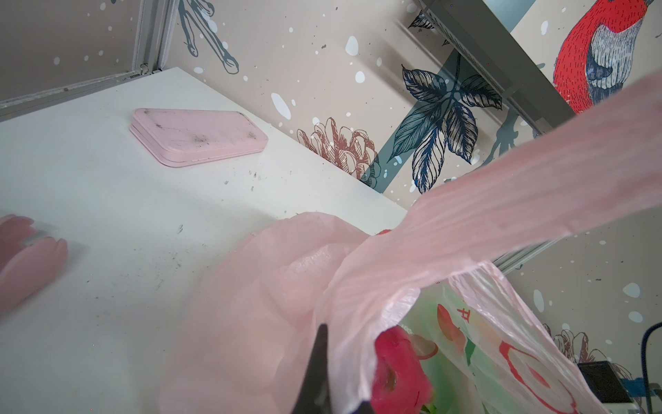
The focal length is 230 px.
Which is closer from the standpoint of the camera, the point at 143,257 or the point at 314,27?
the point at 143,257

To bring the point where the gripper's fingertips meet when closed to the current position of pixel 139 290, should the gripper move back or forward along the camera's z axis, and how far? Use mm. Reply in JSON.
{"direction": "forward", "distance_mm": 109}

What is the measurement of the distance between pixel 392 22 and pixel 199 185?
49.0 cm

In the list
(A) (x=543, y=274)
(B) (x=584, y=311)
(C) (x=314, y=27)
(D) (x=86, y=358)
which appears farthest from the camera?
(A) (x=543, y=274)

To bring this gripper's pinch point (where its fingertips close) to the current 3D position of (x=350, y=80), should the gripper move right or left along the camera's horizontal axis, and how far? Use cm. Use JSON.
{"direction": "right", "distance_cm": 4.9}

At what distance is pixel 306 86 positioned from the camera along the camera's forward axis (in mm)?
554

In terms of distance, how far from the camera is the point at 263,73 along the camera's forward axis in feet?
1.752

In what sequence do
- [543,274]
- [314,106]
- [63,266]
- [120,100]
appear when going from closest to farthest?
[63,266] < [120,100] < [314,106] < [543,274]

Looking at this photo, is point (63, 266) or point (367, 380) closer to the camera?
point (367, 380)

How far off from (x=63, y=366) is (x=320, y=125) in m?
0.554

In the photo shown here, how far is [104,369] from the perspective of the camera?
0.162m

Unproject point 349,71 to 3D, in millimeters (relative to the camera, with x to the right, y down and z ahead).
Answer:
(45, -283, 541)

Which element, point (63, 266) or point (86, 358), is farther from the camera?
point (63, 266)

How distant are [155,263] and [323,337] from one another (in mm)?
219

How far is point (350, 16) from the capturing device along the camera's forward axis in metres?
0.485

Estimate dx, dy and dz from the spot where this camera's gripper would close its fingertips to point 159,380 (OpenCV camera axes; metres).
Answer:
(-0.127, 0.074, 0.080)

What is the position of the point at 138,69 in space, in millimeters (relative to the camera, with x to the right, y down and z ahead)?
(-401, -259, 486)

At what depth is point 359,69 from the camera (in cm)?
53.9

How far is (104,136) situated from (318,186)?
340 millimetres

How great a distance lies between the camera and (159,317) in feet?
0.652

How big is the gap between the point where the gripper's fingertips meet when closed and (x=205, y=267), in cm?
20.5

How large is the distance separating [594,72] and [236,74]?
844 mm

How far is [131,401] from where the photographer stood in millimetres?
160

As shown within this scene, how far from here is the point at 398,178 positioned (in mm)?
696

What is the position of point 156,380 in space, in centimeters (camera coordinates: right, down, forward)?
(-12.9, 12.4, 17.3)

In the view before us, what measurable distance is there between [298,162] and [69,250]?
15.28 inches

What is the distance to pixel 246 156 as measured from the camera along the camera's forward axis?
1.405ft
